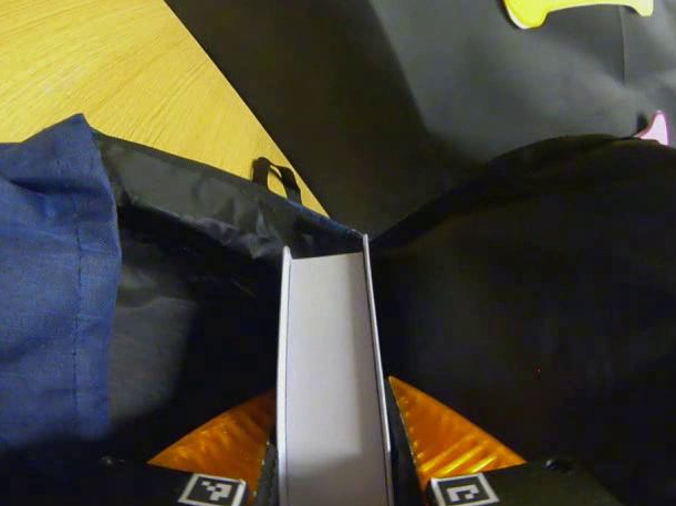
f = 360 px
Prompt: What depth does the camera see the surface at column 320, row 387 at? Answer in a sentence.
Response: Relative to the camera, the surface at column 320, row 387 sits at a depth of 0.113 m.

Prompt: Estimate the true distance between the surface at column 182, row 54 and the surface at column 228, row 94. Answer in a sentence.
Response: The direct distance between the surface at column 182, row 54 and the surface at column 228, row 94 works out to 0.089 m.

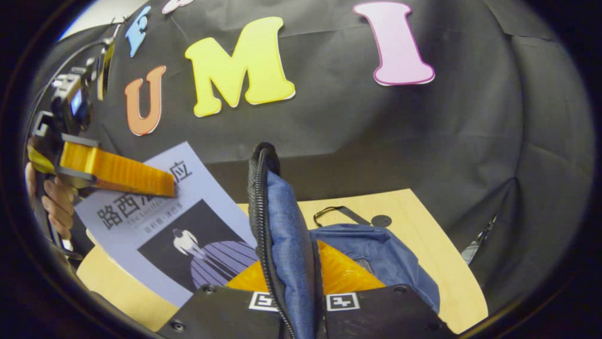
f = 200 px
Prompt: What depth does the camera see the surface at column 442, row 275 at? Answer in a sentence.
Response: Relative to the camera, the surface at column 442, row 275 sits at a depth of 0.247 m.

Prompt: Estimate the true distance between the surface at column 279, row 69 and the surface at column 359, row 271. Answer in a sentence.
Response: The direct distance between the surface at column 279, row 69 and the surface at column 359, row 271 works out to 0.536 m.

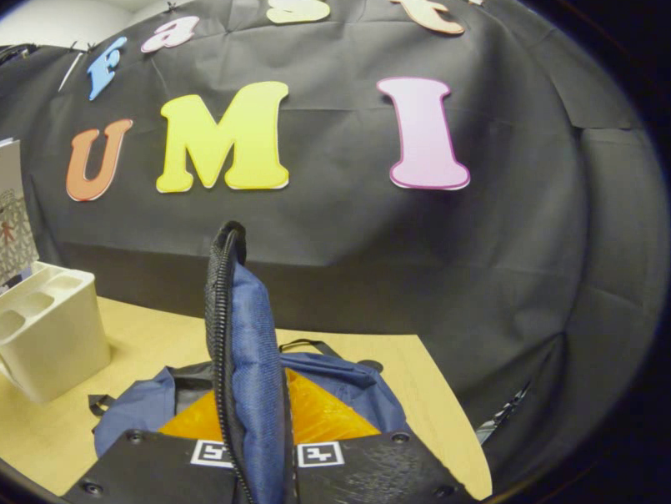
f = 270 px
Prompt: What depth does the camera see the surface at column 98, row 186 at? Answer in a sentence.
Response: Relative to the camera, the surface at column 98, row 186 sits at a depth of 0.539 m.

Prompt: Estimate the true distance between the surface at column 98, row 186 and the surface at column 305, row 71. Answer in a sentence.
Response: The direct distance between the surface at column 98, row 186 and the surface at column 305, row 71 works out to 0.705 m.

